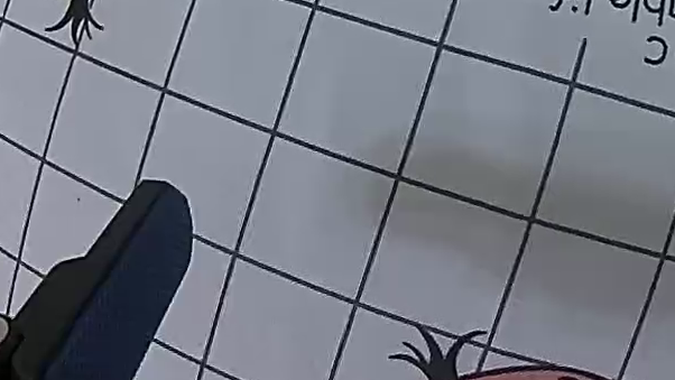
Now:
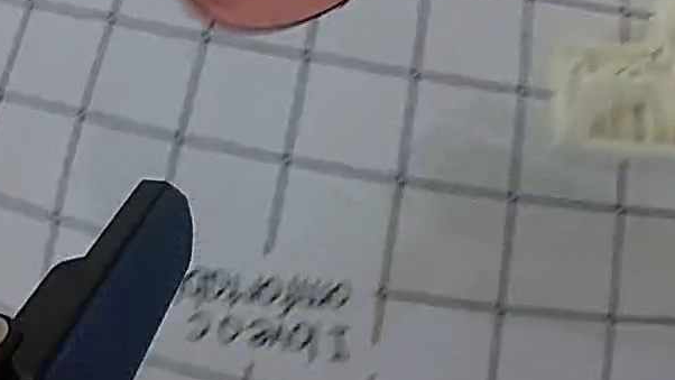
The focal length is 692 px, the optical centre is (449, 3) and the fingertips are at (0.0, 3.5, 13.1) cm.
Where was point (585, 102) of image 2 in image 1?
out of view
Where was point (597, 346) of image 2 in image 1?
out of view
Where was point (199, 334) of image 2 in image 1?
[657, 58]
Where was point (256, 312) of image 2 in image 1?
out of view
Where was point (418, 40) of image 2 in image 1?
out of view
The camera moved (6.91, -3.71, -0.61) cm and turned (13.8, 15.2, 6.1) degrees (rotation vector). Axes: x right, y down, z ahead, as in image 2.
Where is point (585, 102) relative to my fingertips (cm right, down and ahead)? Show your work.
In image 1: out of view, so can't triangulate
Depth by eye ~ 16.8 cm
Right of the camera = (x - centre x) * depth / focal length = (585 - 449) * 16.8 / 692 = 3.3 cm
Down from the camera = (y - centre y) * depth / focal length = (102 - 3) * 16.8 / 692 = 2.4 cm
From the fingertips = (right, down, depth) - fingertips = (3.3, 2.4, 16.8) - (0.0, 3.5, 13.1) = (3.3, -1.1, 3.7) cm
Between the fingers? no
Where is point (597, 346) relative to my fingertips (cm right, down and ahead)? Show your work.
In image 1: out of view, so can't triangulate
Depth by eye ~ 15.6 cm
Right of the camera ~ 3.7 cm
Down from the camera ~ 8.7 cm
From the fingertips = (right, down, depth) - fingertips = (3.7, 8.7, 15.6) - (0.0, 3.5, 13.1) = (3.7, 5.2, 2.5) cm
Between the fingers? no
